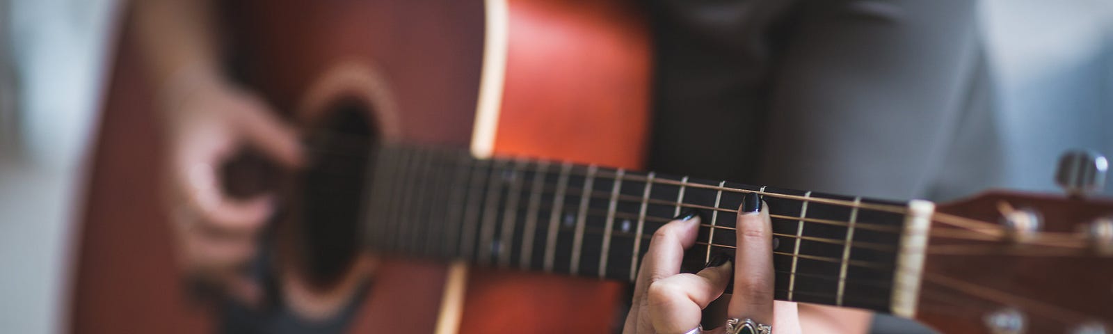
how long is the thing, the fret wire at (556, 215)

About 5.0 centimeters.

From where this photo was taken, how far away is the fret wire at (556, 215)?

About 44.2 centimeters.

